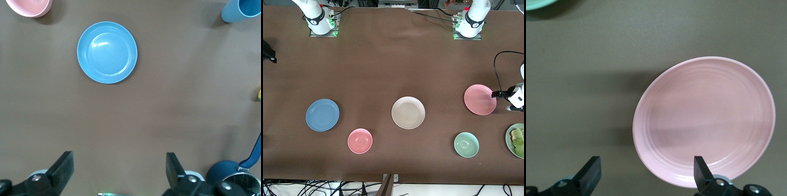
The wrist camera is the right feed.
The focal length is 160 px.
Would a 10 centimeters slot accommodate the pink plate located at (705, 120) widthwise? No
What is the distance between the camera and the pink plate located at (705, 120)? Approx. 0.237 meters
